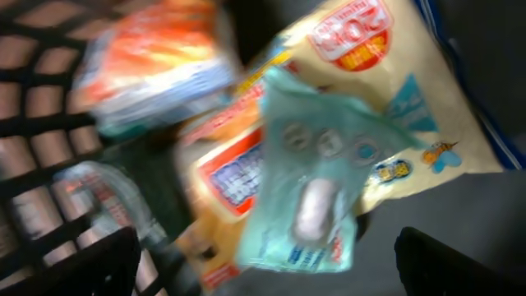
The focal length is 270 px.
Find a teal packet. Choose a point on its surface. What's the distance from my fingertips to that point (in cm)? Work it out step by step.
Where the fingertips would meet: pixel (261, 243), depth ≈ 9.5 cm
Teal packet: pixel (329, 138), depth ≈ 13.0 cm
Ahead = object depth − fingertip depth = 13.0 − 9.5 = 3.5 cm
Right of the fingertips ≈ 3.3 cm
Down from the fingertips ≈ -3.9 cm
Straight-line distance = √(ahead² + right² + down²) = √(3.5² + 3.3² + (-3.9)²) = 6.2 cm
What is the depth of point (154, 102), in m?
0.129
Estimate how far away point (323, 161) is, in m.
0.133
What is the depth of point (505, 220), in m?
0.167
